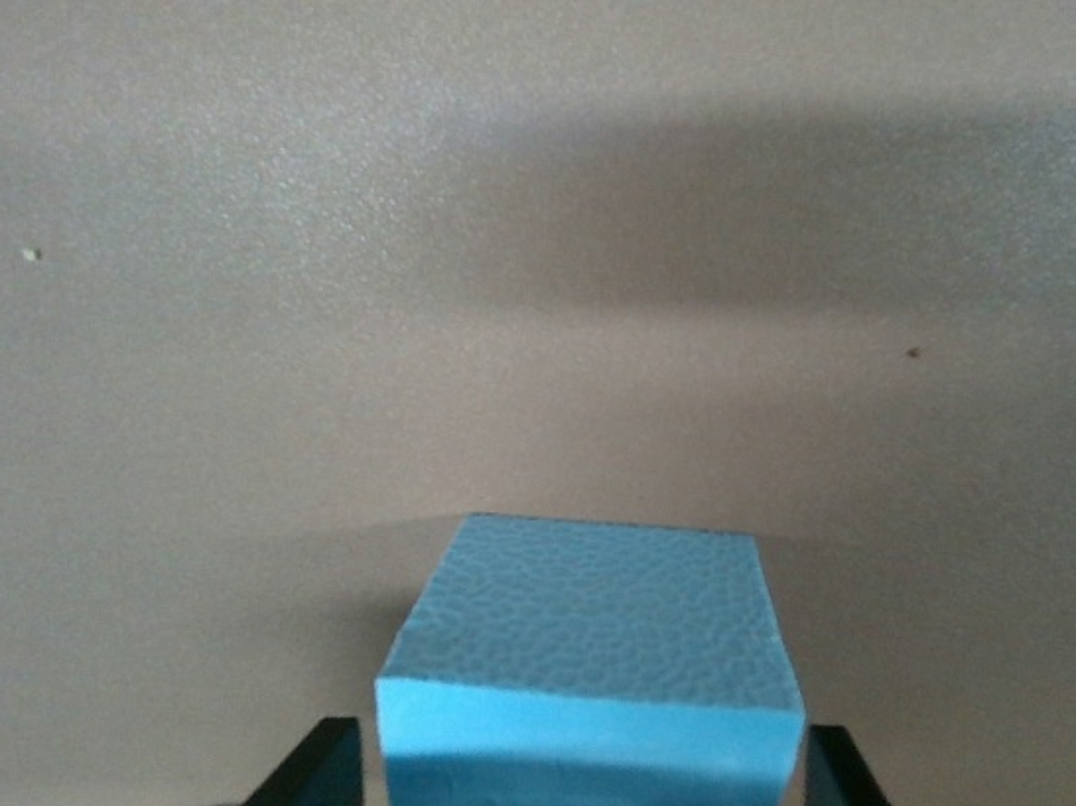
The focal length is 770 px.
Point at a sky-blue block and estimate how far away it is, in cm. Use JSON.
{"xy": [590, 700], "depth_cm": 9.9}
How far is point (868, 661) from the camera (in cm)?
15.8
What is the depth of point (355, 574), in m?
0.152
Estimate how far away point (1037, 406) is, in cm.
14.0
